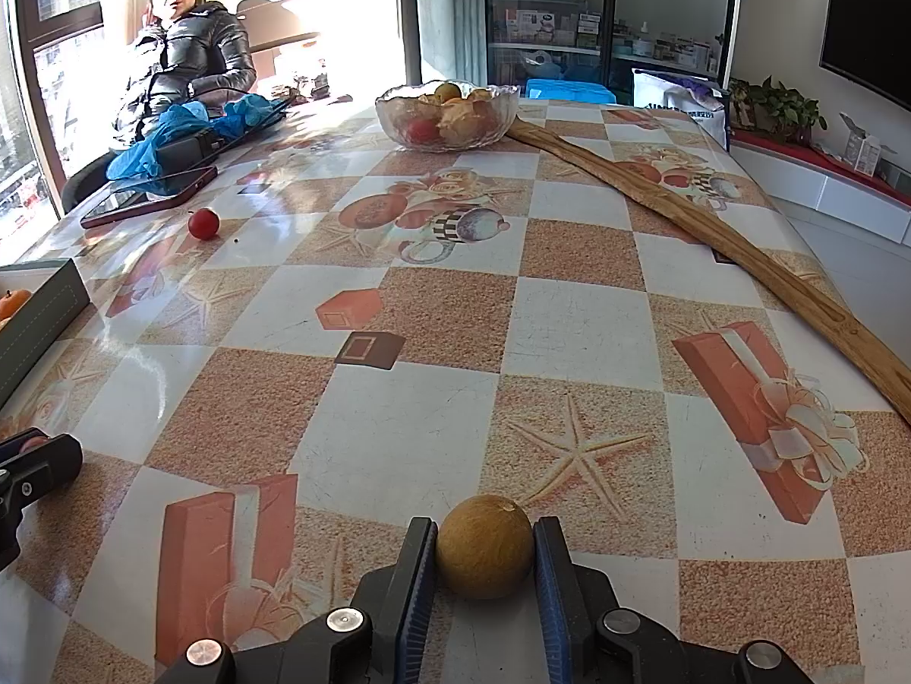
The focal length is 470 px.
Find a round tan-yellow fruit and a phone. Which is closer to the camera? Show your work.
Round tan-yellow fruit: at (487, 549), depth ≈ 10.3 cm
Phone: at (145, 196), depth ≈ 33.3 cm
Compare the depths: 10.3 < 33.3
Answer: round tan-yellow fruit
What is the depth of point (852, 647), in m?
0.096
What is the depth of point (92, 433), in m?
0.153
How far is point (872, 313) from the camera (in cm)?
113.9
